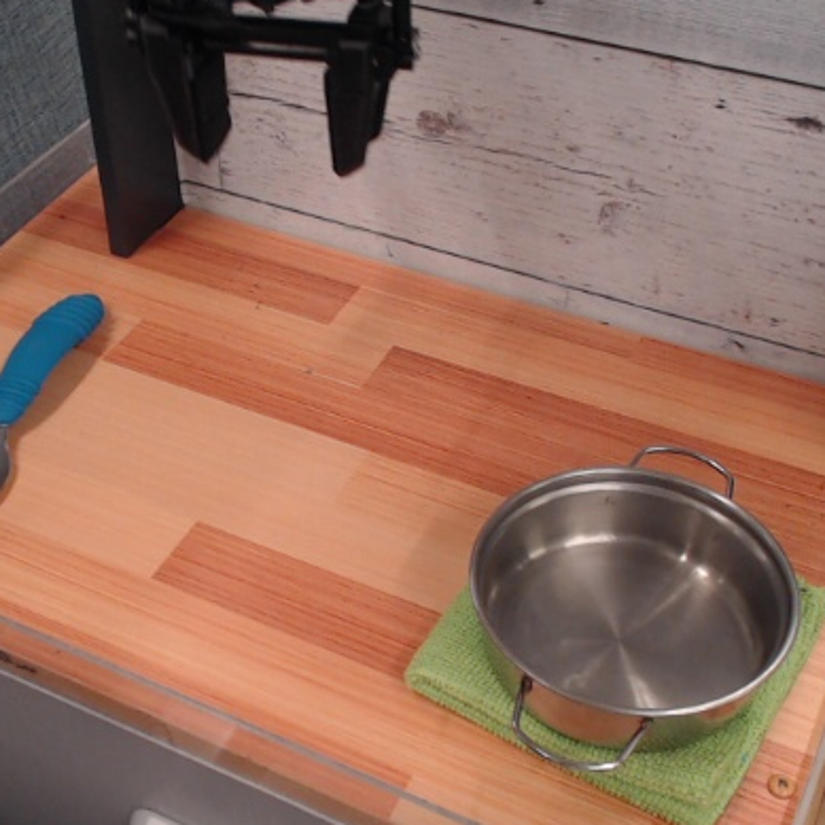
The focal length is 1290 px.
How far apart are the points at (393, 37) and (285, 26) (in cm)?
3.8
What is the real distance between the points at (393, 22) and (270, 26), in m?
0.044
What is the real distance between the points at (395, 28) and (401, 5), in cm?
0.8
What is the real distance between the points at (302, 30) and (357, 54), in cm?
2.6
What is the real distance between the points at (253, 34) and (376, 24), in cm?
4.3
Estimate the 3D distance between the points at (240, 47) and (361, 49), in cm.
4.7
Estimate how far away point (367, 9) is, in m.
0.414
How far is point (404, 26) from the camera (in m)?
0.412
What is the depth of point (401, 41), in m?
0.413
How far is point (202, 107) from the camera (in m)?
0.449
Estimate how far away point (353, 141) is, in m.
0.434
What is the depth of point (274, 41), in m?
0.425
